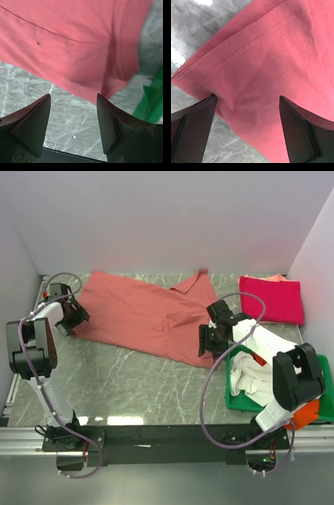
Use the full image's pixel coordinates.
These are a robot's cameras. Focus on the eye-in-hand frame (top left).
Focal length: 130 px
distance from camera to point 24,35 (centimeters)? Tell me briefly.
About 17.1 cm.

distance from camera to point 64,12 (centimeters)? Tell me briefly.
About 14.6 cm.

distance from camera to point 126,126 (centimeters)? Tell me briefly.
About 6.3 cm.

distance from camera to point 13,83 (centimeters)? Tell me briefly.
About 23.0 cm.

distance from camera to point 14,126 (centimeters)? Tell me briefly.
About 6.8 cm.

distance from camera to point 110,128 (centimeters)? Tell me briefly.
About 8.4 cm.

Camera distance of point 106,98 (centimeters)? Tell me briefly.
Roughly 20.1 cm from the viewpoint.

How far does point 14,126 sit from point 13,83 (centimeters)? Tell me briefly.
Estimated: 18.5 cm.

